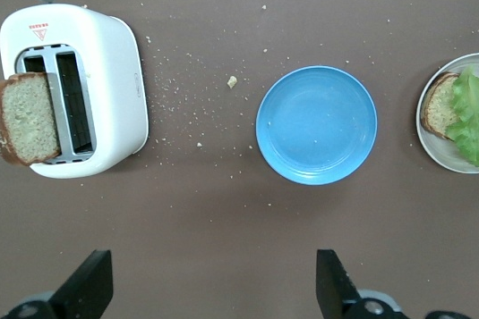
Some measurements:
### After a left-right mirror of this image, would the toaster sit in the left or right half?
right

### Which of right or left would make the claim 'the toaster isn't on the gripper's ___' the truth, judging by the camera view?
right

